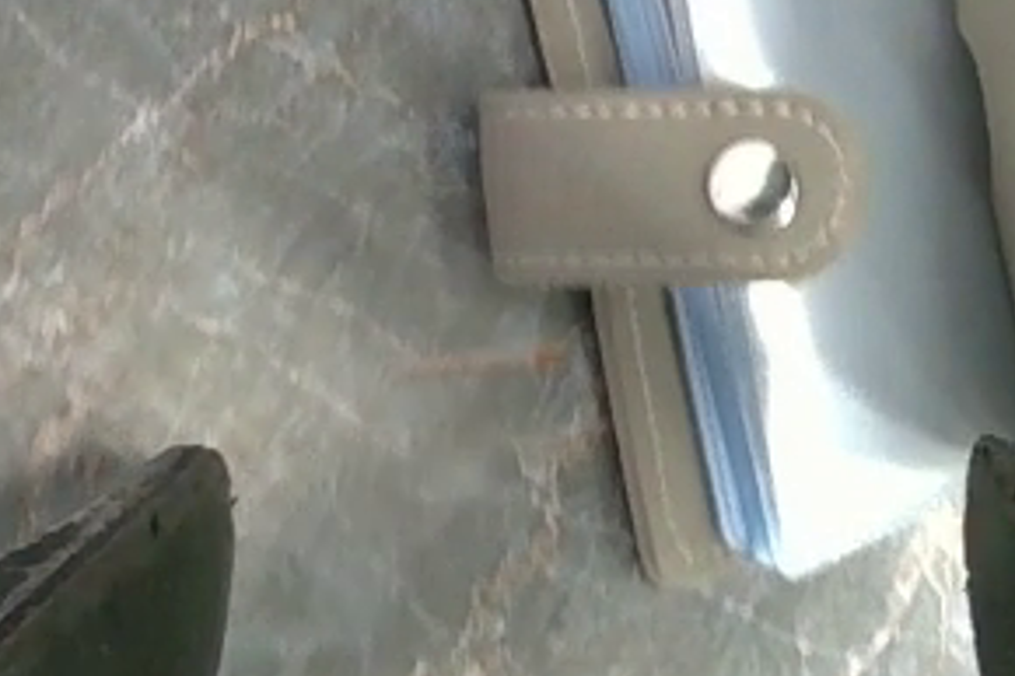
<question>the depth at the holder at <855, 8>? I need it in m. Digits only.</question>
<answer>0.192</answer>
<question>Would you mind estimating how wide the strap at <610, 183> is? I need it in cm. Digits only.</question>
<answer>2.2</answer>
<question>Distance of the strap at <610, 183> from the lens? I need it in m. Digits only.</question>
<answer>0.167</answer>
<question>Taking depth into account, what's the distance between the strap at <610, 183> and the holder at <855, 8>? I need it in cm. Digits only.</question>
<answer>4.6</answer>
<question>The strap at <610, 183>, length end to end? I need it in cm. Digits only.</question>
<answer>4.2</answer>
